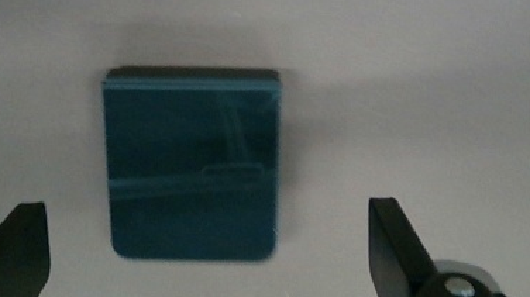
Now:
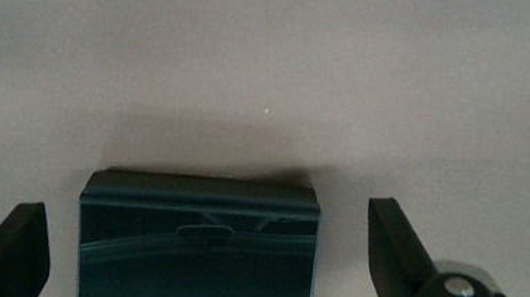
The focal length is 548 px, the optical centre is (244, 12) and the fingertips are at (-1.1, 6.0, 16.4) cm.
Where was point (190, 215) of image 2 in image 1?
[186, 93]
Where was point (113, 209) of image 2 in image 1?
[129, 91]
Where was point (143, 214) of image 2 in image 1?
[150, 95]
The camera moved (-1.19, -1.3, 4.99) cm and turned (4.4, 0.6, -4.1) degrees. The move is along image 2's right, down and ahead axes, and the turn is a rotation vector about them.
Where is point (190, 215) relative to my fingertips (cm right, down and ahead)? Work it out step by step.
Same point in image 1: (186, 93)
Lens distortion: small
With the camera's turn undone = (186, 93) rotated by (-4.4, -0.6, 4.1) degrees = (172, 132)
Disparity in y = 132 − 215 = -83 px
Pixels from centre = 132 − 12 = 120 px
Depth = (focal length × move down − pixels from centre × move ahead) / disparity = (548 × (-1.3) − 120 × 4.99) / (-83) = (-712.4 − 598.8) / (-83) = -1311.2 / (-83) = 15.8 cm
Right of the camera = (x − centre x) × depth / focal length = (190 − 244) × 15.8 / 548 = -1.6 cm
Down from the camera = (y − centre y) × depth / focal length = (215 − 12) × 15.8 / 548 = 5.9 cm
Offset = (right, down, depth) − fingertips = (-1.6, 5.9, 15.8) − (-1.1, 6.0, 16.4) = (-0.5, -0.1, -0.6) cm
If I closed now, would that point be between the fingertips? yes
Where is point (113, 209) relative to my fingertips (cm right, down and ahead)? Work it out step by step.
Same point in image 1: (129, 91)
Lens distortion: small
With the camera's turn undone = (129, 91) rotated by (-4.4, -0.6, 4.1) degrees = (114, 126)
Disparity in y = 126 − 209 = -83 px
Pixels from centre = 126 − 12 = 114 px
Depth = (focal length × move down − pixels from centre × move ahead) / disparity = (548 × (-1.3) − 114 × 4.99) / (-83) = (-712.4 − 568.86) / (-83) = -1281.26 / (-83) = 15.4 cm
Right of the camera = (x − centre x) × depth / focal length = (113 − 244) × 15.4 / 548 = -3.7 cm
Down from the camera = (y − centre y) × depth / focal length = (209 − 12) × 15.4 / 548 = 5.5 cm
Offset = (right, down, depth) − fingertips = (-3.7, 5.5, 15.4) − (-1.1, 6.0, 16.4) = (-2.6, -0.5, -1.0) cm
If I closed now, would that point be between the fingertips? maybe
